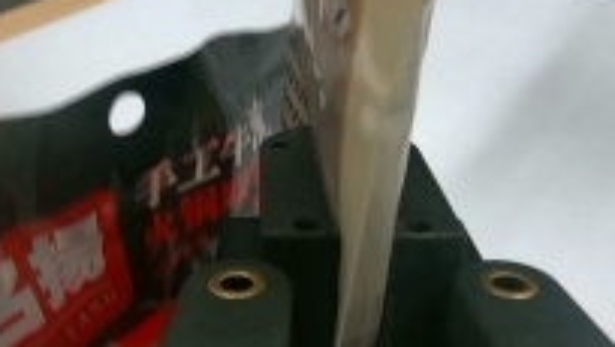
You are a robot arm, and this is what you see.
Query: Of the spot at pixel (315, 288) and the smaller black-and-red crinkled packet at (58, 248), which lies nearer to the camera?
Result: The spot at pixel (315, 288).
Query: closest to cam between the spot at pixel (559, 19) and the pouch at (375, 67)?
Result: The pouch at (375, 67).
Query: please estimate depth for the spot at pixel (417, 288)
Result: Around 3.3in.
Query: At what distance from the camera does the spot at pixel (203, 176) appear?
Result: Around 5.7in.
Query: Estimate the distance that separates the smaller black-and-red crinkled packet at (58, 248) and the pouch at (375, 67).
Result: Around 3.0in.
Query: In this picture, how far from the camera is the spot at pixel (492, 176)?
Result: Around 14.1in.
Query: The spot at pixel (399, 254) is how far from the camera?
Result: Around 3.3in.
